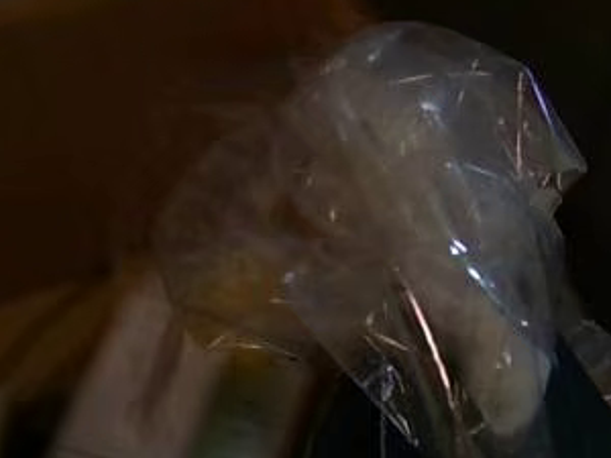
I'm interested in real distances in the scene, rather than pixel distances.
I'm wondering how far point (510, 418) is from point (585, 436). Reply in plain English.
As the crow flies, point (585, 436) to point (510, 418) is 0.7 cm.
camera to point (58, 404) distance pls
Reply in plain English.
From the lens, point (58, 404) is about 41.5 cm away.
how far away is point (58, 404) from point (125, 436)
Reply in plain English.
Point (125, 436) and point (58, 404) are 7.0 cm apart.
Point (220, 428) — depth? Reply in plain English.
Seen from the camera, point (220, 428) lies at a depth of 35.9 cm.
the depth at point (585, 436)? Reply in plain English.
The camera sees point (585, 436) at a depth of 7.4 cm.
